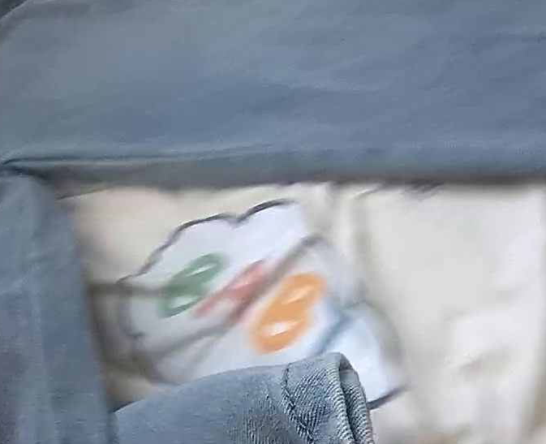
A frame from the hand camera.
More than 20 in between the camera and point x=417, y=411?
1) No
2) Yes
1
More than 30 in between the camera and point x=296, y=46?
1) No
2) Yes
1
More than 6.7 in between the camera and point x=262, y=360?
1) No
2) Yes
2
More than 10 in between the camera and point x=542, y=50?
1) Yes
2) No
1
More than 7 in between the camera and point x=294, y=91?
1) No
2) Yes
2
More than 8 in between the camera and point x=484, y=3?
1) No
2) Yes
2
